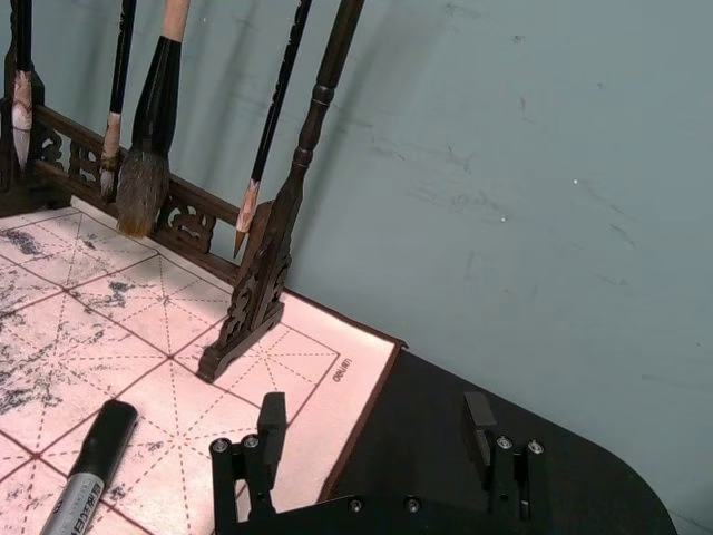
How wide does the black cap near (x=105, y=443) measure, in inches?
0.8 in
